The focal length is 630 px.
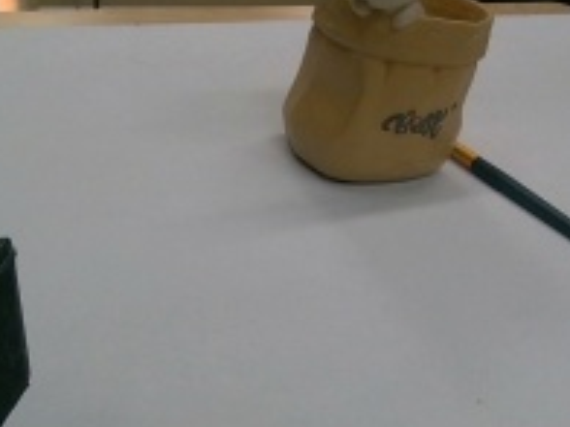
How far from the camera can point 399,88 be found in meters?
0.267

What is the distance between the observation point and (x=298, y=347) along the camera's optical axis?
0.645ft

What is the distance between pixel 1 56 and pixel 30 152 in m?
0.113

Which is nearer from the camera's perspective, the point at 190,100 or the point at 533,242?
the point at 533,242

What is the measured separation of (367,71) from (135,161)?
0.107m

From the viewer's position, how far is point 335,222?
26.2 cm

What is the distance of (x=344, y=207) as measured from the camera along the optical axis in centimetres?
27.3

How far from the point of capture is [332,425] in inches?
6.77

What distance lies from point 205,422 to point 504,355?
10.4cm

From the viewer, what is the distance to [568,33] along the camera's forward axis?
1.958 ft

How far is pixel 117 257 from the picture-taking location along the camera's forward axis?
219 mm

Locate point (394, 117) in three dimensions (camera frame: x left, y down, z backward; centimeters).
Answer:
(-4.6, -4.1, -27.3)

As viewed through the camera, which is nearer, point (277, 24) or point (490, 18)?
point (490, 18)

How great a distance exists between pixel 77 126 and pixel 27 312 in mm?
129

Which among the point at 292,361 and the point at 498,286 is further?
the point at 498,286

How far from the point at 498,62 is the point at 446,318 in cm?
32.2

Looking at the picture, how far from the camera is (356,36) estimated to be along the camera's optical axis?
0.260m

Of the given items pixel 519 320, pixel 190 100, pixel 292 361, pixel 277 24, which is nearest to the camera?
pixel 292 361

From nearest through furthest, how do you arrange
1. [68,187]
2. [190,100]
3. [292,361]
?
[292,361] → [68,187] → [190,100]

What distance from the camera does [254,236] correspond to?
0.243 metres

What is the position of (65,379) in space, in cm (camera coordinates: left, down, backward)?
(6.1, 4.6, -17.1)

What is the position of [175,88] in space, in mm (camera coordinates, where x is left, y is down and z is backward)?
(60, -69, -350)

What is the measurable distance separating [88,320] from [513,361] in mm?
137
